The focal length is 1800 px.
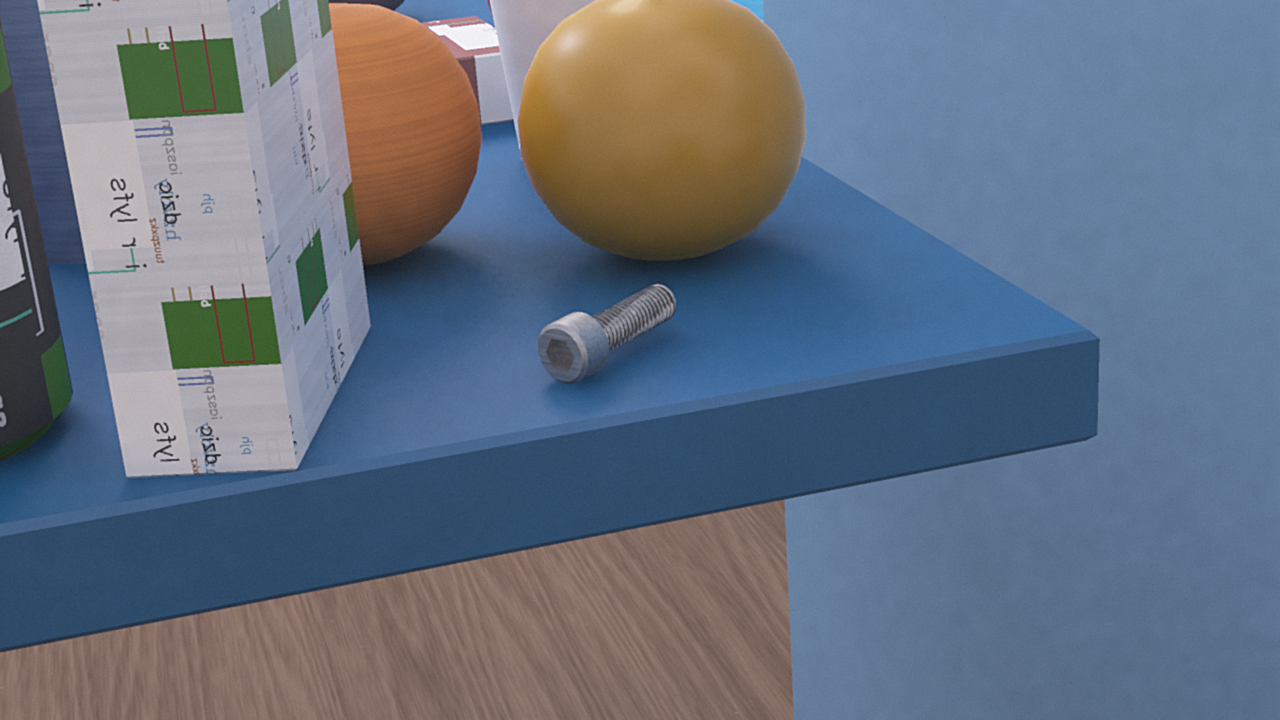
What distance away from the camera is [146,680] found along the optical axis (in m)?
1.537

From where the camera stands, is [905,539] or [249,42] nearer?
[249,42]

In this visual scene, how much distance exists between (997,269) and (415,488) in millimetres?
560

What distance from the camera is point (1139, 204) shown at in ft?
2.521

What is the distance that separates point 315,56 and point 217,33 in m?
0.072

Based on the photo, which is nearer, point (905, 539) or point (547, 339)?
point (547, 339)

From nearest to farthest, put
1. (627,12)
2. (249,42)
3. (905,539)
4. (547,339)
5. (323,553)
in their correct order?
(249,42)
(323,553)
(547,339)
(627,12)
(905,539)

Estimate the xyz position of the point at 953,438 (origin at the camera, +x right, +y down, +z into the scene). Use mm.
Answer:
(77, 19, 442)

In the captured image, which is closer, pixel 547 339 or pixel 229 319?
pixel 229 319

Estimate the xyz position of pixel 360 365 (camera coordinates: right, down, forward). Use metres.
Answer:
(-0.071, 0.001, 0.457)

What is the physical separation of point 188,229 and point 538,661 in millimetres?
1179

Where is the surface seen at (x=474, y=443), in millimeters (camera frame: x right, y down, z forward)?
(-37, 19, 407)

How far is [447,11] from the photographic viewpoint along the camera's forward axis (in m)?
0.943

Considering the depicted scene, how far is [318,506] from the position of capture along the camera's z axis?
15.72 inches

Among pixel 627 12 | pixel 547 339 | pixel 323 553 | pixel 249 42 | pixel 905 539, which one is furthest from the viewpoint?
pixel 905 539

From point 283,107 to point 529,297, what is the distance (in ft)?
0.380

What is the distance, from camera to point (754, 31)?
49.4cm

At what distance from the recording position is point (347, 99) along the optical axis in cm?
49.1

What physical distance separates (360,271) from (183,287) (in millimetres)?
94

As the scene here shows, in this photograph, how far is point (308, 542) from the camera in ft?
1.317

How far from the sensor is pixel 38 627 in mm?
390

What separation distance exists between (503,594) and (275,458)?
1.258 m

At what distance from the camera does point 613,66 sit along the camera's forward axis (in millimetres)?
479
